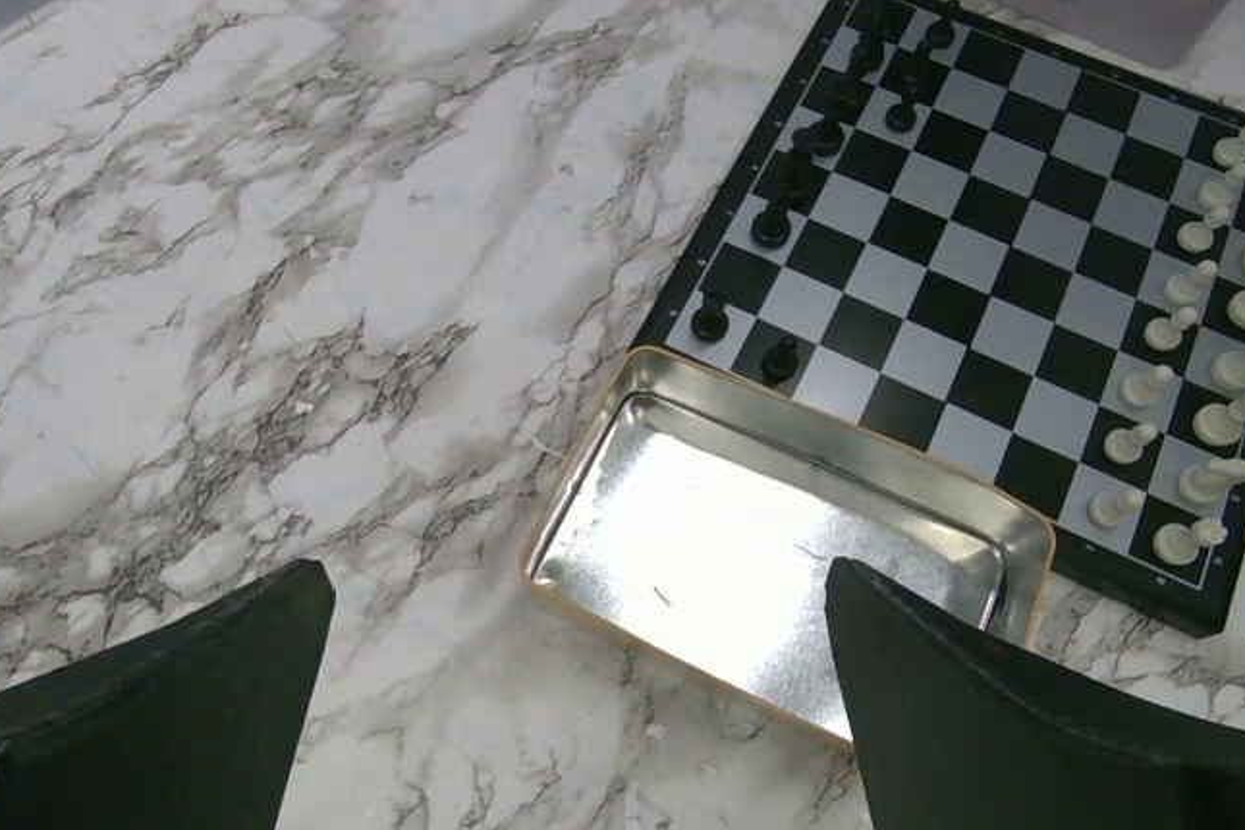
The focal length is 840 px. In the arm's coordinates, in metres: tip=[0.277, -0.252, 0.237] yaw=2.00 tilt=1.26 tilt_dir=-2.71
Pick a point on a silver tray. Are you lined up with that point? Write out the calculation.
Silver tray: pixel (701, 518)
Spot straight below the gripper: (596, 713)
Gap right in the image: about 0.049 m
Gap up in the image: about 0.084 m
Image right, in the arm's axes = (cos(yaw), sin(yaw)) = (cos(2.00), sin(2.00)) = (-0.416, 0.909)
Image up, in the arm's axes = (-sin(yaw), cos(yaw)) = (-0.909, -0.416)
Move = gap right * image right + gap up * image up = 0.049 * (-0.416, 0.909) + 0.084 * (-0.909, -0.416) = (-0.097, 0.010) m
Target = tip + move = (0.277, -0.252) + (-0.097, 0.010) = (0.180, -0.242) m
Distance to move = sqrt((-0.097)^2 + 0.010^2) = 0.098 m
Lined up (within 0.02 m)? 0.098 >= 0.02, so no
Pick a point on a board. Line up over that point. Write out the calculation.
Board: pixel (979, 257)
Spot straight below the gripper: (596, 713)
Gap right in the image: about 0.189 m
Gap up in the image: about 0.211 m
Image right, in the arm's axes = (cos(yaw), sin(yaw)) = (cos(2.00), sin(2.00)) = (-0.416, 0.909)
Image up, in the arm's axes = (-sin(yaw), cos(yaw)) = (-0.909, -0.416)
Move = gap right * image right + gap up * image up = 0.189 * (-0.416, 0.909) + 0.211 * (-0.909, -0.416) = (-0.270, 0.084) m
Target = tip + move = (0.277, -0.252) + (-0.270, 0.084) = (0.007, -0.168) m
Distance to move = sqrt((-0.270)^2 + 0.084^2) = 0.283 m
Lined up already (within 0.02 m)? 0.283 >= 0.02, so no
